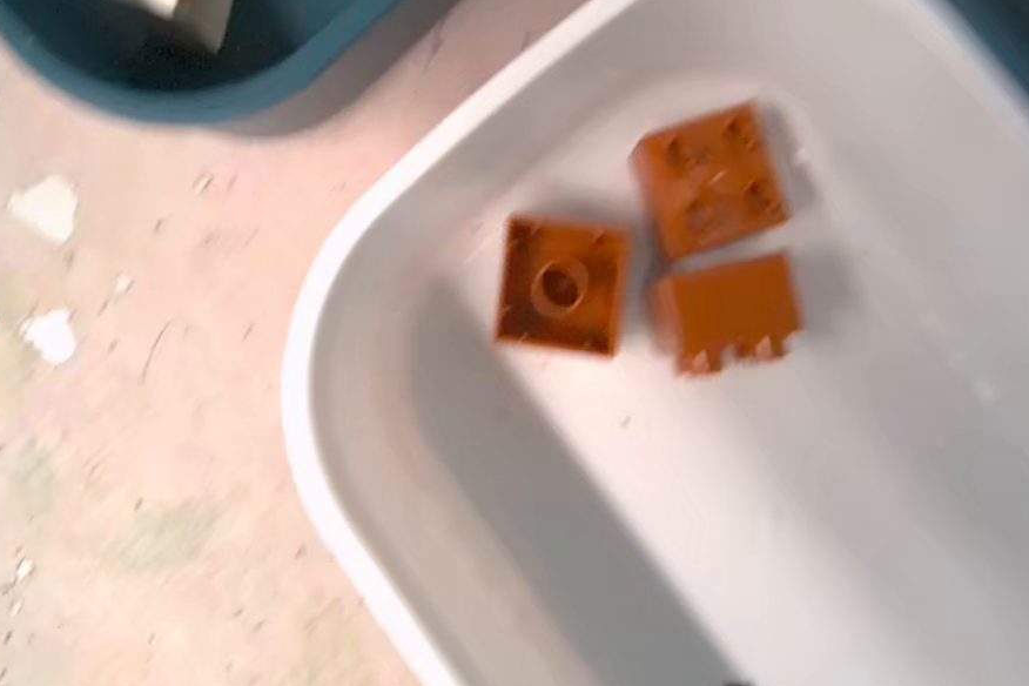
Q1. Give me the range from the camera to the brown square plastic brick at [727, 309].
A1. Around 19.5 cm.

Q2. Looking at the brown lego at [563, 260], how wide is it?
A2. I'd estimate 3.2 cm.

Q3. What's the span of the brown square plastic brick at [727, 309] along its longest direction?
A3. It's 3.4 cm long.

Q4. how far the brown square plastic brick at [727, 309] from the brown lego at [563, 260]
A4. About 4.2 cm, straight-line.

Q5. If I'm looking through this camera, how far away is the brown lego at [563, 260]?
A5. About 20.7 cm from the camera.

